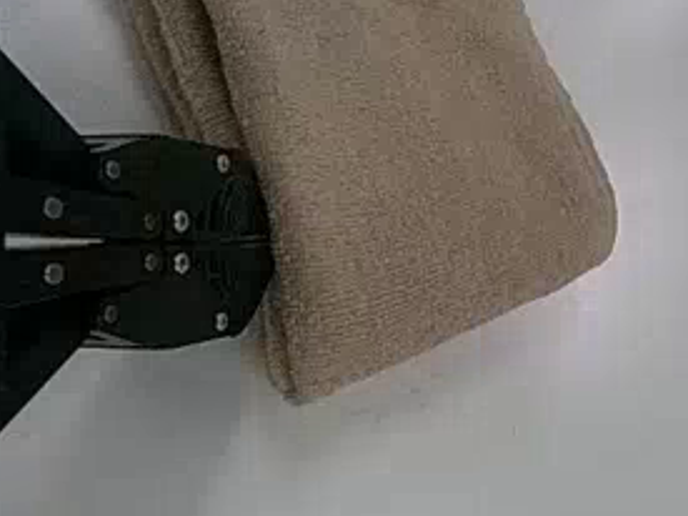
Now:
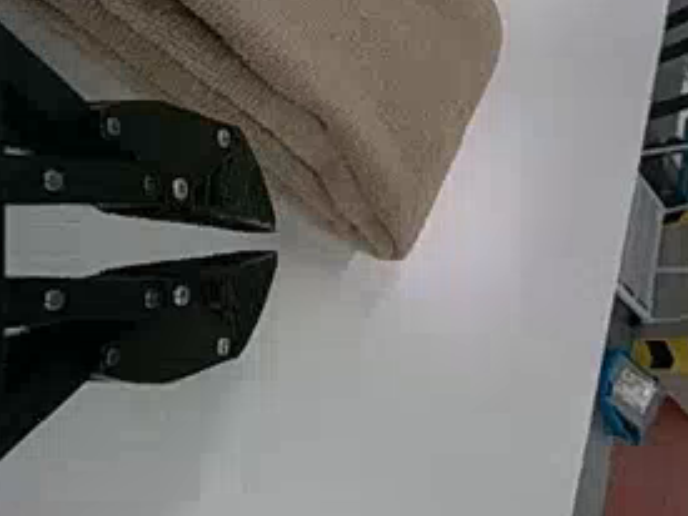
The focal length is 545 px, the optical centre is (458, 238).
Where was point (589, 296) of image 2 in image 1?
out of view
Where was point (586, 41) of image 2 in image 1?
out of view
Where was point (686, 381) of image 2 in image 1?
out of view
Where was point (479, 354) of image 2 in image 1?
[676, 356]
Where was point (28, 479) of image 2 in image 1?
[310, 442]
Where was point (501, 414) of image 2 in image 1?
out of view
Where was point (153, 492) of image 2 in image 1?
[402, 465]
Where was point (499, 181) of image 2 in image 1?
[679, 182]
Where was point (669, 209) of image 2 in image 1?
out of view
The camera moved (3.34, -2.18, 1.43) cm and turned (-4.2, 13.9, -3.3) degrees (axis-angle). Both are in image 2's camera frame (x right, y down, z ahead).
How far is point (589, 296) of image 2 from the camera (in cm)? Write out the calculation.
Same point in image 1: out of view, so can't triangulate
Depth ≈ 45.0 cm
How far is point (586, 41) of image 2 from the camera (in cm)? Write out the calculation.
Same point in image 1: out of view, so can't triangulate
Depth ≈ 51.2 cm
